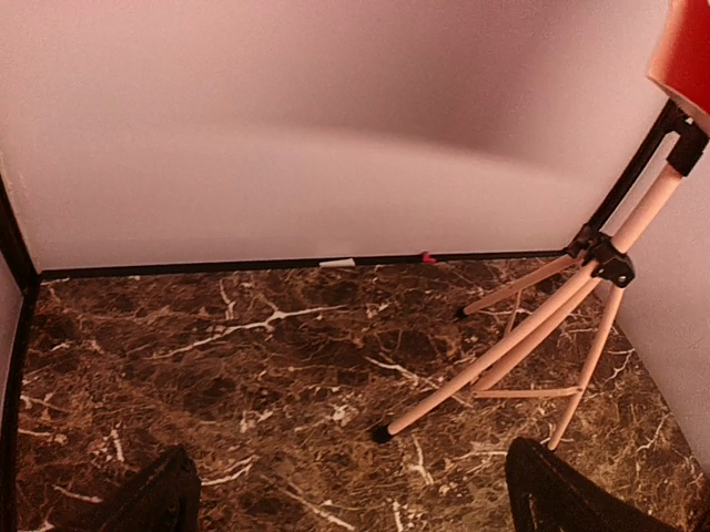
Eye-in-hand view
Relative to the jaws, the side-to-side position of the stand leg at <617, 293> is 0.258 m to the right.
The along-axis distance from the fingertips to the stand leg at <617, 293> works out to 0.205 m.
